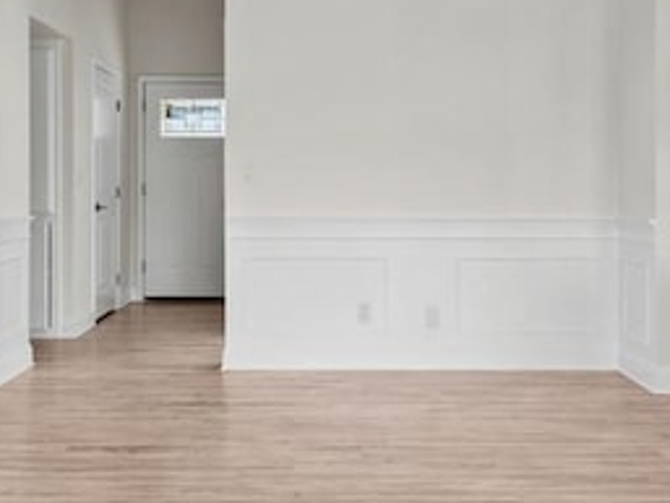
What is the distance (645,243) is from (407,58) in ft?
5.35

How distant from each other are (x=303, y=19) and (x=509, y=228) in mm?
1662

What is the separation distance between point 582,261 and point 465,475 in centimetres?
234

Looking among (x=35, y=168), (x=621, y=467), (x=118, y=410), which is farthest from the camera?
(x=35, y=168)

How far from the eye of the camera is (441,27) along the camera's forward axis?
5.32m

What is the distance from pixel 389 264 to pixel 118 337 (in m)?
2.23

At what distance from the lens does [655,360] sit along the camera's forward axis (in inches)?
192

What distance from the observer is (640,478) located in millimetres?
3405

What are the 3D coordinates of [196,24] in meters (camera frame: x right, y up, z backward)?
(-1.27, 2.08, -8.52)

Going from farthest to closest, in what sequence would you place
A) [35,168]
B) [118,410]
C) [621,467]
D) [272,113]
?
1. [35,168]
2. [272,113]
3. [118,410]
4. [621,467]

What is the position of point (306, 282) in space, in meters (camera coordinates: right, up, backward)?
(-0.17, -0.17, -5.41)

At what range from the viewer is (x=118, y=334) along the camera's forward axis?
21.9 ft

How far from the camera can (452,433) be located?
3.99 meters

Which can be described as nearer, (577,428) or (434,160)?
(577,428)

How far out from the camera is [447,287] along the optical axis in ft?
17.8

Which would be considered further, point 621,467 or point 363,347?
point 363,347

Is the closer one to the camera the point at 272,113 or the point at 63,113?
the point at 272,113

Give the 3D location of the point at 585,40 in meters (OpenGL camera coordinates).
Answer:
(1.41, 1.20, -5.34)

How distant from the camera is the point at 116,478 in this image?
334cm

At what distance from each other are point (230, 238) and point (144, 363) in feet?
3.09

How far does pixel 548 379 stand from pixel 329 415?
4.80 ft

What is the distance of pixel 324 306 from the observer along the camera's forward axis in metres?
5.42

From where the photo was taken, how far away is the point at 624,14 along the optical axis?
17.2 feet
